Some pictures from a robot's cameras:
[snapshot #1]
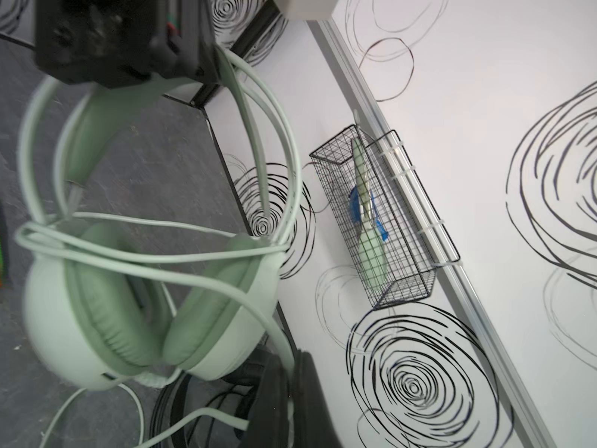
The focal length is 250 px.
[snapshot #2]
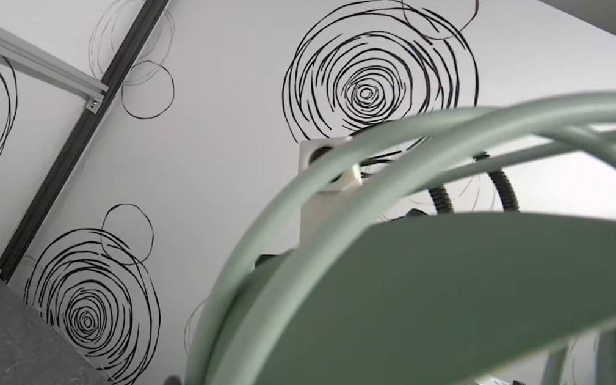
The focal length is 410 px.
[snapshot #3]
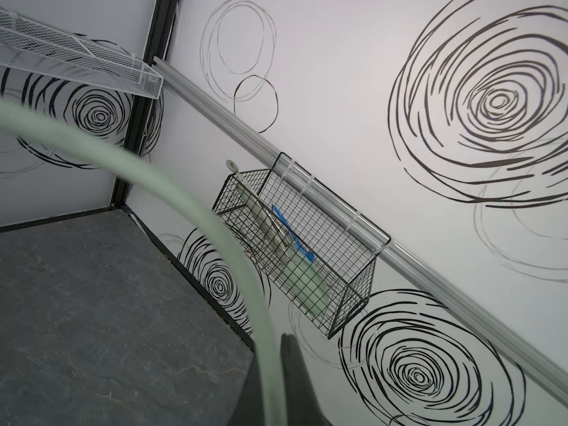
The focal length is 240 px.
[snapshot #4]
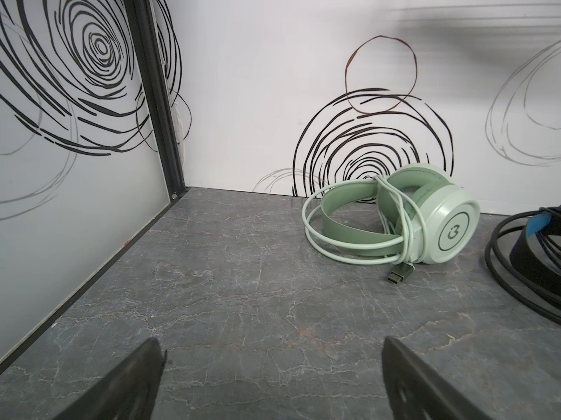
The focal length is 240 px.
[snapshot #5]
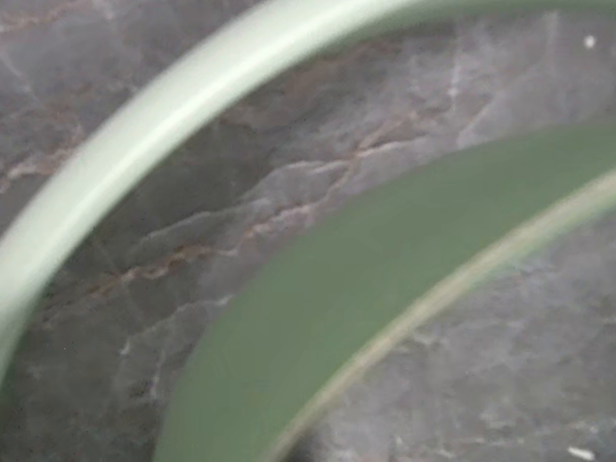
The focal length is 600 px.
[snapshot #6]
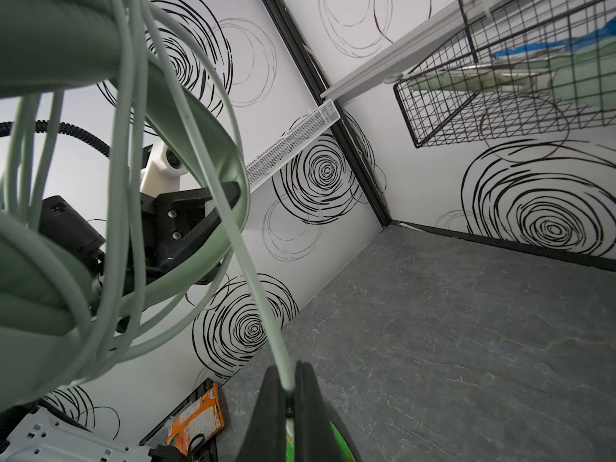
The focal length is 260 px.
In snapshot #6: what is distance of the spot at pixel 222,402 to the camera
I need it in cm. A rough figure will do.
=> 64
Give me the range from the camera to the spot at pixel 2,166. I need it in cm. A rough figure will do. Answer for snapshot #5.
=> 9
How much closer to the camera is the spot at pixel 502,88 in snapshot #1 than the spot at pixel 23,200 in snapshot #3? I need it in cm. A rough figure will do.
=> 11
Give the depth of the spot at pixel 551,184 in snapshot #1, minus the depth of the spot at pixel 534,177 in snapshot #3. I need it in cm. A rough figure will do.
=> 6
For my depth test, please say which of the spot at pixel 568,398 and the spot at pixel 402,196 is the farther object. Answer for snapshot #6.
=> spot at pixel 402,196
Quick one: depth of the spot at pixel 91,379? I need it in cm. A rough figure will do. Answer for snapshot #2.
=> 68
